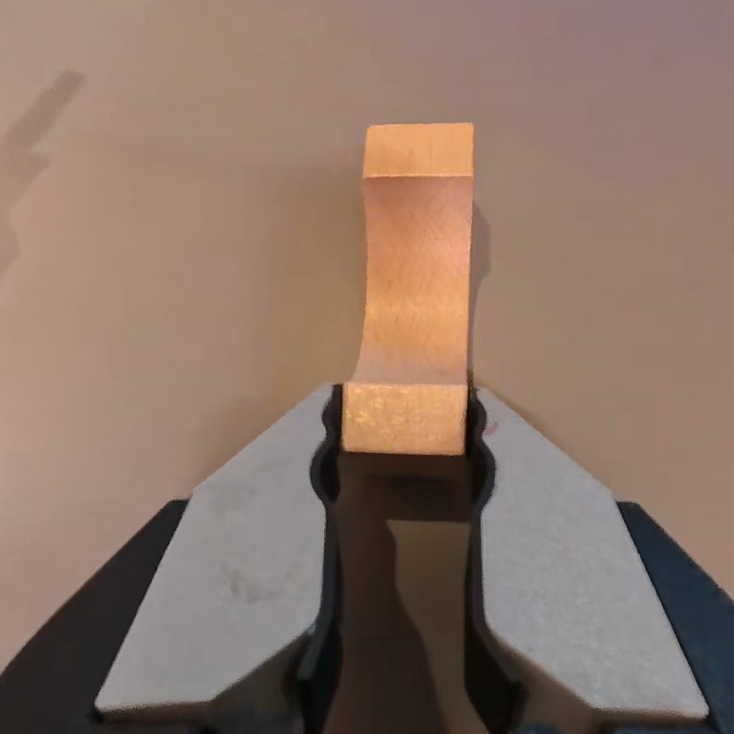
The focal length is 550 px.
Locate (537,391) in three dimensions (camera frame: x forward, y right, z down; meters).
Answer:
(0.152, 0.049, 0.009)

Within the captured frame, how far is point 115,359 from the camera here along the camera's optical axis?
7.23 inches

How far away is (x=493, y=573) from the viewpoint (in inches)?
2.97

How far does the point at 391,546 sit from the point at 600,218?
0.380 feet

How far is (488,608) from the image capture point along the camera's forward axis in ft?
0.229

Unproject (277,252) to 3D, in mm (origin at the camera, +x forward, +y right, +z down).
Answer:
(187, -28, -34)

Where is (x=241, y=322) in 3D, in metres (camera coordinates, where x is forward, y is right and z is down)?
(0.180, -0.038, -0.011)

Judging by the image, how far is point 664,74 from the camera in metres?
0.185

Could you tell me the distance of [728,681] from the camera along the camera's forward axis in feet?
0.191

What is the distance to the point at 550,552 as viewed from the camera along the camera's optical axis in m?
0.079

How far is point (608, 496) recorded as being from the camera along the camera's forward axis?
9.0 centimetres

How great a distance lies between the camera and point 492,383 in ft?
0.511

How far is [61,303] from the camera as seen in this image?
0.644 ft
